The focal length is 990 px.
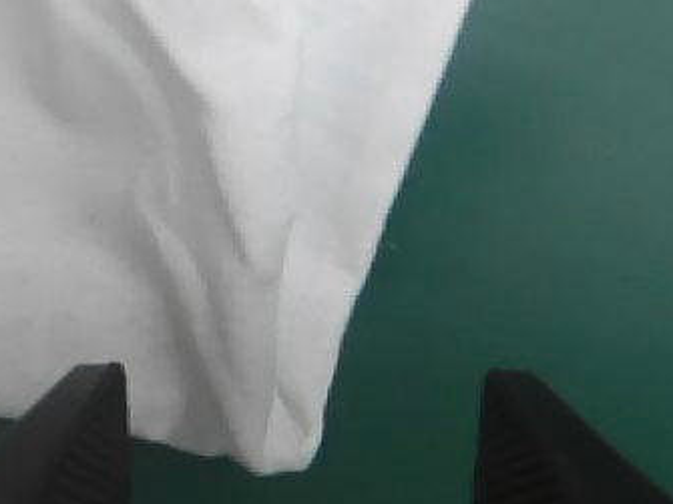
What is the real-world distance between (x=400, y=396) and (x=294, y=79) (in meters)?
0.057

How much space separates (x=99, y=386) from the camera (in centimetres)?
11.0

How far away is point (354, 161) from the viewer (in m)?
0.151

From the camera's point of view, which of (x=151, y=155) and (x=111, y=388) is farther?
(x=151, y=155)

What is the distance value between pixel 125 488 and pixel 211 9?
6.7 cm

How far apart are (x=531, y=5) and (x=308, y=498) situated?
9.0 cm

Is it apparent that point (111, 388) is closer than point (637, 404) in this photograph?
Yes

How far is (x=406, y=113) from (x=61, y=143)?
0.171 feet

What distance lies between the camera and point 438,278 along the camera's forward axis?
16.1cm

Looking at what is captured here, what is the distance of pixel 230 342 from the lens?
0.160 m

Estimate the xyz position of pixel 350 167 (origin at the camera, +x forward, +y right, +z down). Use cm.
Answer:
(15.2, 0.2, -1.3)

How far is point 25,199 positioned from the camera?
149 mm

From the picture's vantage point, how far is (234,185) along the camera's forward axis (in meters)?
0.149

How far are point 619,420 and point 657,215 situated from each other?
0.037m

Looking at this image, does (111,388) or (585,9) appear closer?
(111,388)

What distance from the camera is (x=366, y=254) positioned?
0.158 m

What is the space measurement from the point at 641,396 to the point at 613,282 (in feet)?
0.072

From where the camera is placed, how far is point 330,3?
5.60 inches

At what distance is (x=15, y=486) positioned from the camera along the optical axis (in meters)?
0.090

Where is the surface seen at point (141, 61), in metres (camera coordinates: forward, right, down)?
(0.142, -0.028, -0.028)

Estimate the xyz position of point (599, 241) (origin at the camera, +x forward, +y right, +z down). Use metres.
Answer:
(0.161, 0.042, -0.002)
